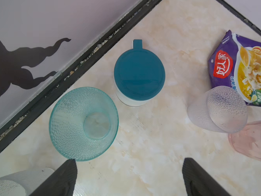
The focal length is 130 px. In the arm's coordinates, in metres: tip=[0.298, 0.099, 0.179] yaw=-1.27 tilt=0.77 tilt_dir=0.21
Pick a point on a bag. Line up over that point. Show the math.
Bag: pixel (255, 72)
Going straight down, the gripper lands at: (119, 147)
Gap right in the image ≈ 0.323 m
Gap up in the image ≈ 0.155 m
Image right, in the arm's axes = (cos(yaw), sin(yaw)) = (cos(-1.27), sin(-1.27)) = (0.296, -0.955)
Image up, in the arm's axes = (-sin(yaw), cos(yaw)) = (0.955, 0.296)
Move = gap right × image right + gap up × image up = 0.323 × (0.296, -0.955) + 0.155 × (0.955, 0.296) = (0.244, -0.263) m
New position = tip + move = (0.298, 0.099) + (0.244, -0.263) = (0.542, -0.164) m
Length of the move = √(0.244² + (-0.263)²) = 0.359 m
Lined up before the move (within 0.02 m)? 0.359 ≥ 0.02, so no
